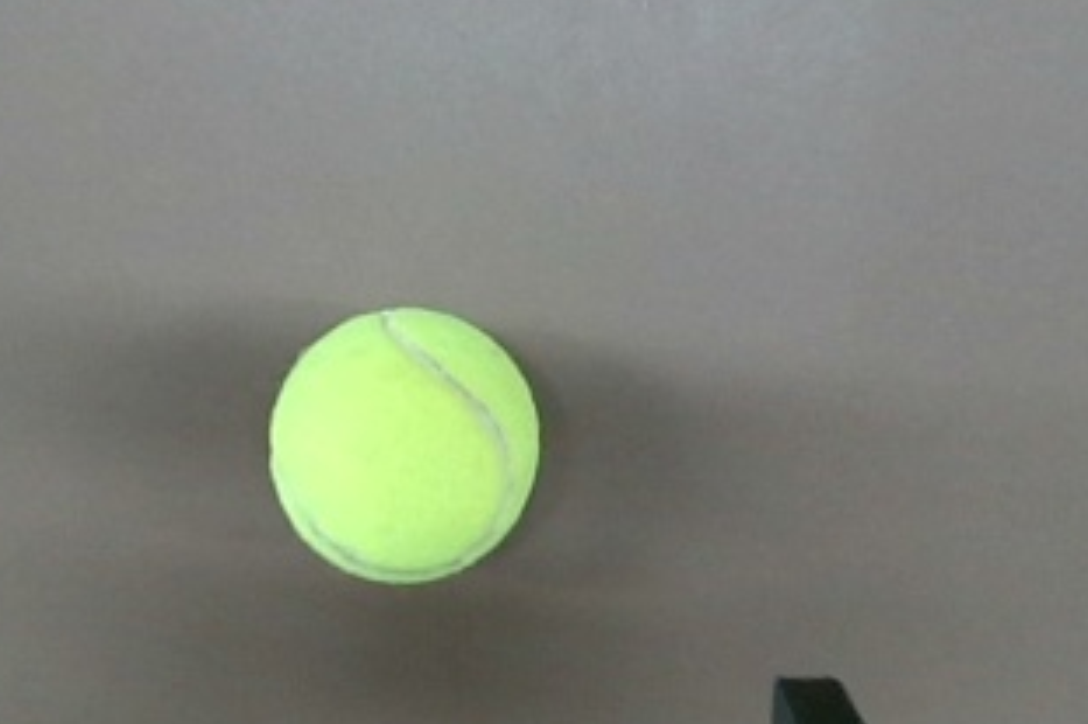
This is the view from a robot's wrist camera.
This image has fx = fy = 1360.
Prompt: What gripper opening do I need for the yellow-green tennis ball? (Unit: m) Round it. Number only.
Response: 0.07

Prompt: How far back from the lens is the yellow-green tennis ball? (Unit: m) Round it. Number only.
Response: 0.33

